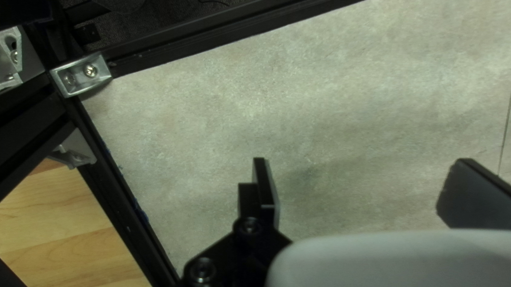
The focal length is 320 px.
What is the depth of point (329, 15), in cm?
20.5
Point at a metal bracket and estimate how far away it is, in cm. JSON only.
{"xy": [82, 74], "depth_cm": 21.4}
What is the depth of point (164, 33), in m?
0.211
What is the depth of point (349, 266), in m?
0.073
